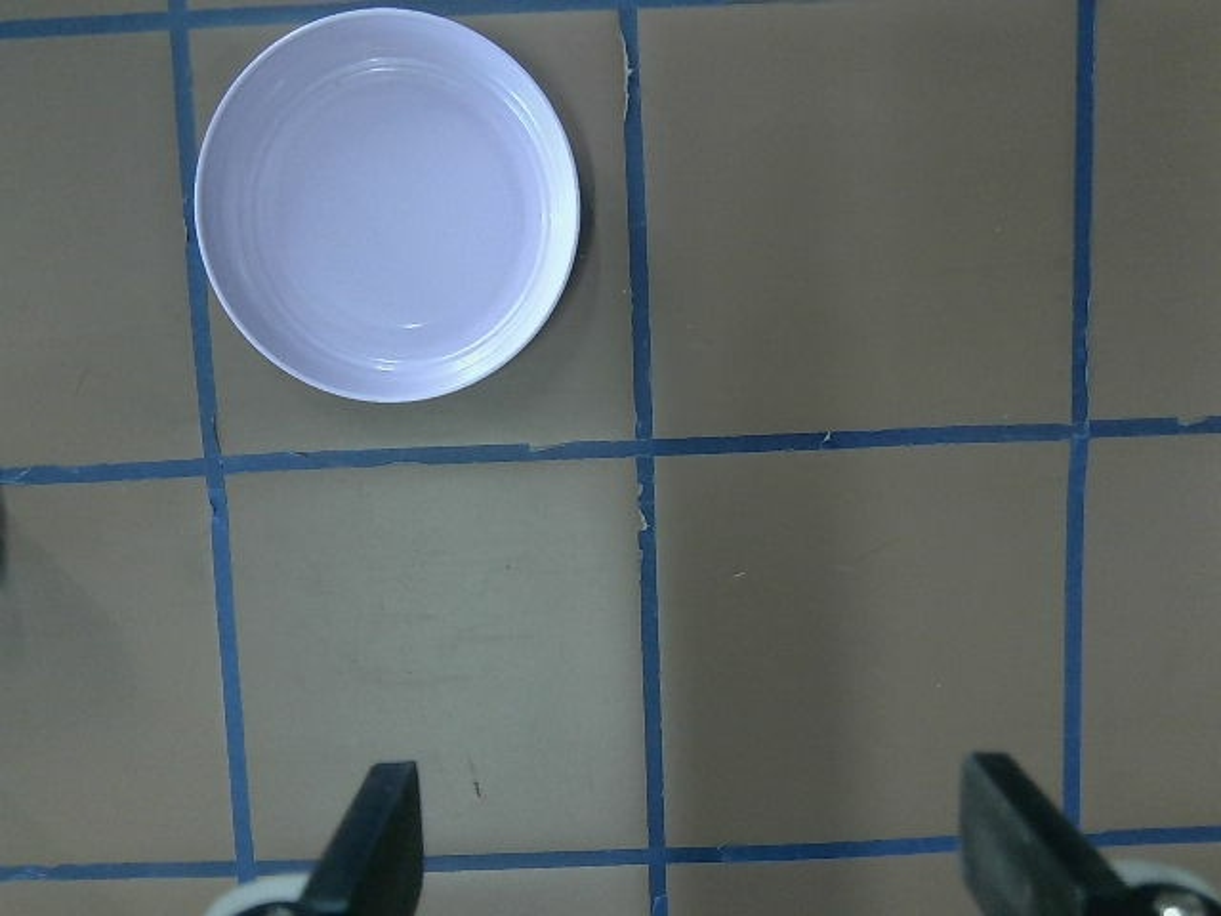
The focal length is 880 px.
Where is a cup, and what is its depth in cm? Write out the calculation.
Position in the image: (388, 203)
Edge pixels: (247, 67), (525, 345)
Apparent span = √((525 - 247)² + (345 - 67)²) = 393 px
Actual span ≈ 20.2 cm
Distance = focal length · actual span / apparent span = 880 · 20.2 / 393 = 45.2 cm
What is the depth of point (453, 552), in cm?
50.3
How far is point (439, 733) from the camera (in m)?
0.514
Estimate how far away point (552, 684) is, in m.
0.510
